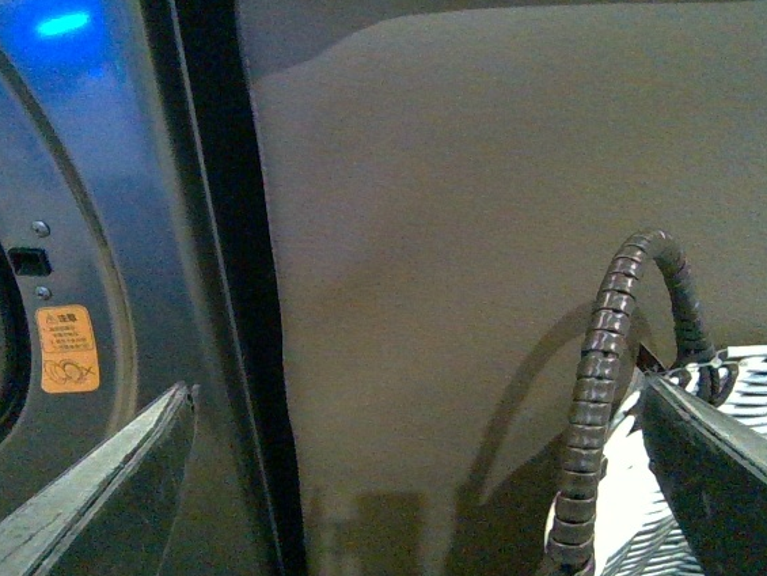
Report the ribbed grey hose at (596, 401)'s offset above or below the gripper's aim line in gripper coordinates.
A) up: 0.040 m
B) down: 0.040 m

B

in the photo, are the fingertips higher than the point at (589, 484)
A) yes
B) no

A

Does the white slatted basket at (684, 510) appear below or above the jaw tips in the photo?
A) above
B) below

B

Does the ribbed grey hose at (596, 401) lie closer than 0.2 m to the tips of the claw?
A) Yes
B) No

A

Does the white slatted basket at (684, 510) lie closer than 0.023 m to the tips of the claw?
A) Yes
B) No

B

